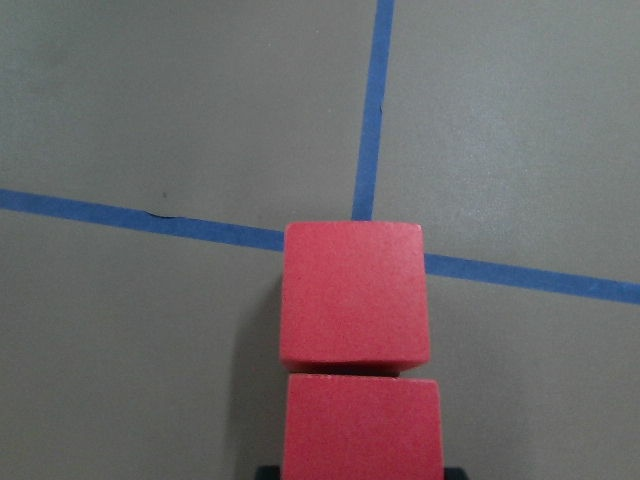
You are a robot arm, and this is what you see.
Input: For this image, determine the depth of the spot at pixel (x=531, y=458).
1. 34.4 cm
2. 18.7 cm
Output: 2. 18.7 cm
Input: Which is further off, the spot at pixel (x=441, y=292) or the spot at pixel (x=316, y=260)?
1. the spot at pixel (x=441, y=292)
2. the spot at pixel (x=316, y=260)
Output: 1. the spot at pixel (x=441, y=292)
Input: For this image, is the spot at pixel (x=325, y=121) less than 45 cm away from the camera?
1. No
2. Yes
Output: 2. Yes
